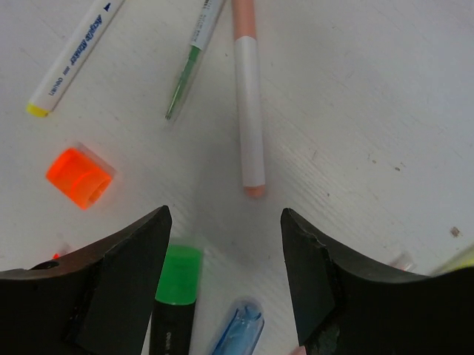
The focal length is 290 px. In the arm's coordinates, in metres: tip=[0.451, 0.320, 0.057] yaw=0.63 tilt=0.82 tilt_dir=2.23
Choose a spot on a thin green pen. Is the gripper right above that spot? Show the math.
Thin green pen: pixel (200, 41)
Going straight down, the gripper lands at: (228, 204)
Error right in the picture ≈ -0.016 m
Error up in the picture ≈ 0.095 m
Picture right, in the arm's axes = (cos(yaw), sin(yaw)) = (cos(0.63), sin(0.63)) = (0.808, 0.589)
Picture up, in the arm's axes = (-sin(yaw), cos(yaw)) = (-0.589, 0.808)
Move = error right * picture right + error up * picture up = -0.016 * (0.808, 0.589) + 0.095 * (-0.589, 0.808) = (-0.069, 0.067) m
New position = tip + move = (0.451, 0.320) + (-0.069, 0.067) = (0.382, 0.387) m
Distance to move = sqrt((-0.069)^2 + 0.067^2) = 0.096 m
Lined up (within 0.02 m)? 0.096 >= 0.02, so no
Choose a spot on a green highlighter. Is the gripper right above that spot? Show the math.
Green highlighter: pixel (176, 292)
Going straight down, the gripper lands at: (228, 204)
Error right in the picture ≈ -0.031 m
Error up in the picture ≈ -0.053 m
Picture right, in the arm's axes = (cos(yaw), sin(yaw)) = (cos(0.63), sin(0.63)) = (0.808, 0.589)
Picture up, in the arm's axes = (-sin(yaw), cos(yaw)) = (-0.589, 0.808)
Move = error right * picture right + error up * picture up = -0.031 * (0.808, 0.589) + (-0.053) * (-0.589, 0.808) = (0.006, -0.061) m
New position = tip + move = (0.451, 0.320) + (0.006, -0.061) = (0.457, 0.259) m
Distance to move = sqrt(0.006^2 + (-0.061)^2) = 0.061 m
Lined up (within 0.02 m)? 0.061 >= 0.02, so no
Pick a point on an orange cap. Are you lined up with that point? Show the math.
Orange cap: pixel (75, 174)
Going straight down, the gripper lands at: (228, 204)
Error right in the picture ≈ -0.092 m
Error up in the picture ≈ 0.019 m
Picture right, in the arm's axes = (cos(yaw), sin(yaw)) = (cos(0.63), sin(0.63)) = (0.808, 0.589)
Picture up, in the arm's axes = (-sin(yaw), cos(yaw)) = (-0.589, 0.808)
Move = error right * picture right + error up * picture up = -0.092 * (0.808, 0.589) + 0.019 * (-0.589, 0.808) = (-0.086, -0.039) m
New position = tip + move = (0.451, 0.320) + (-0.086, -0.039) = (0.365, 0.281) m
Distance to move = sqrt((-0.086)^2 + (-0.039)^2) = 0.094 m
Lined up (within 0.02 m)? 0.094 >= 0.02, so no
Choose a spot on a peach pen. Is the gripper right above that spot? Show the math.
Peach pen: pixel (246, 52)
Going straight down, the gripper lands at: (228, 204)
Error right in the picture ≈ 0.010 m
Error up in the picture ≈ 0.092 m
Picture right, in the arm's axes = (cos(yaw), sin(yaw)) = (cos(0.63), sin(0.63)) = (0.808, 0.589)
Picture up, in the arm's axes = (-sin(yaw), cos(yaw)) = (-0.589, 0.808)
Move = error right * picture right + error up * picture up = 0.010 * (0.808, 0.589) + 0.092 * (-0.589, 0.808) = (-0.046, 0.080) m
New position = tip + move = (0.451, 0.320) + (-0.046, 0.080) = (0.405, 0.400) m
Distance to move = sqrt((-0.046)^2 + 0.080^2) = 0.092 m
Lined up (within 0.02 m)? 0.092 >= 0.02, so no
